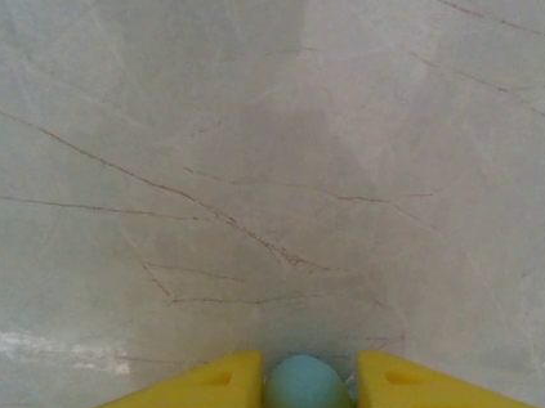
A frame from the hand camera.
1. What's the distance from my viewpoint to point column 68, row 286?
The depth is 8.7cm.
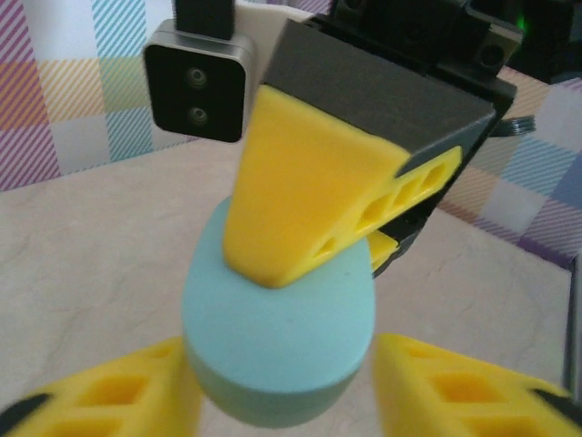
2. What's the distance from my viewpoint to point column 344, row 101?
The depth is 6.9cm.
